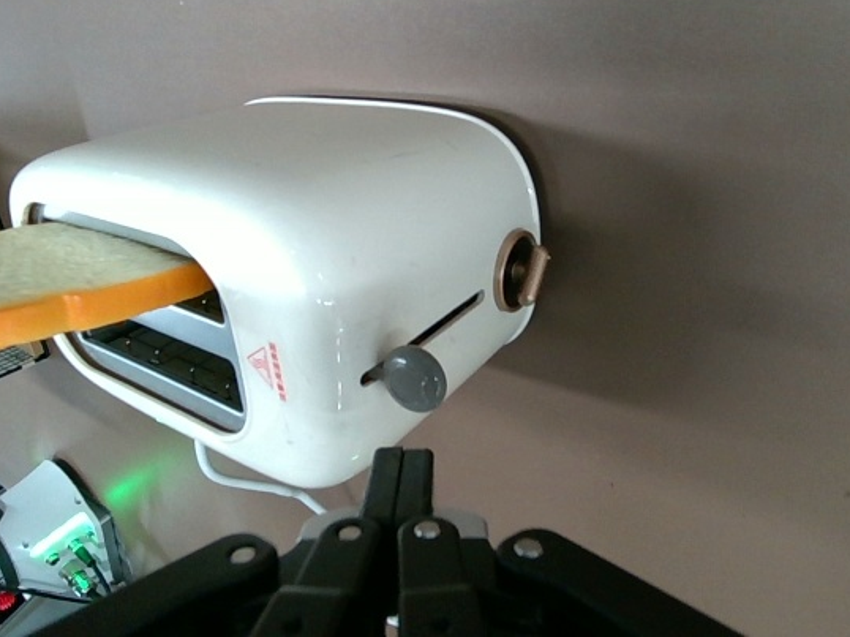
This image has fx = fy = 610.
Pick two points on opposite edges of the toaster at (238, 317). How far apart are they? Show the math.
True size: about 25.1 cm
Edges: (68, 361), (539, 240)
Size in pixels = sqrt((539 - 68)^2 + (361 - 240)^2) = 486 px
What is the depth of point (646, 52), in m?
0.263
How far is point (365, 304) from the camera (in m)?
0.206
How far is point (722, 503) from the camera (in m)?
0.319
